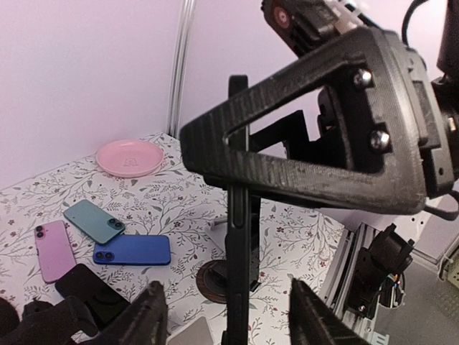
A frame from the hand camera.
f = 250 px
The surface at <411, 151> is 36cm above the table.
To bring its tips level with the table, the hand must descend 28cm.
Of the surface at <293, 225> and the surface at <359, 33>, the surface at <359, 33> is higher.
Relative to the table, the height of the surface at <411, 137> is 36cm.
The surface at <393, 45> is 39cm above the table.
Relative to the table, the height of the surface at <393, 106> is 37cm.
